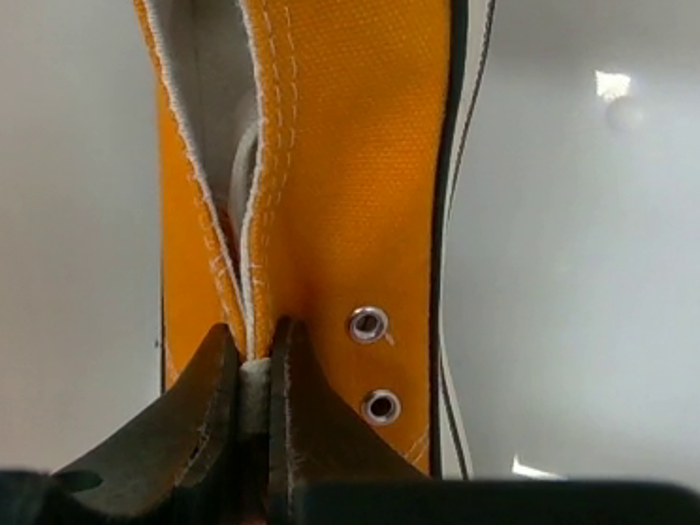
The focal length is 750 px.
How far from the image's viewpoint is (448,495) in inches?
1.33

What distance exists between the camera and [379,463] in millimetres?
80

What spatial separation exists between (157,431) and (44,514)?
50 mm

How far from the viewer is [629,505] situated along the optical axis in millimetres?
35

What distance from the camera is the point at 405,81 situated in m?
0.140

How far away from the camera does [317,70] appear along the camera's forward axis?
0.430 feet

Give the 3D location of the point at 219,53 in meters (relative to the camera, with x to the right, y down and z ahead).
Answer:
(-0.026, -0.042, 0.147)

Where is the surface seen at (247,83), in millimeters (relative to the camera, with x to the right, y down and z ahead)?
(-21, -36, 147)

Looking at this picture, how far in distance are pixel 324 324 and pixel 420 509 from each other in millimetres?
118

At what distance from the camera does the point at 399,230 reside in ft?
0.488

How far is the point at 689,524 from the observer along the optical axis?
0.036m

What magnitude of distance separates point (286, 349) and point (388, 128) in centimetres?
4.6

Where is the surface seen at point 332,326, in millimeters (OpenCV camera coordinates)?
(-4, 13, 152)

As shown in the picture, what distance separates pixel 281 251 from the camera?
14.3cm

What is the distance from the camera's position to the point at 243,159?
145mm
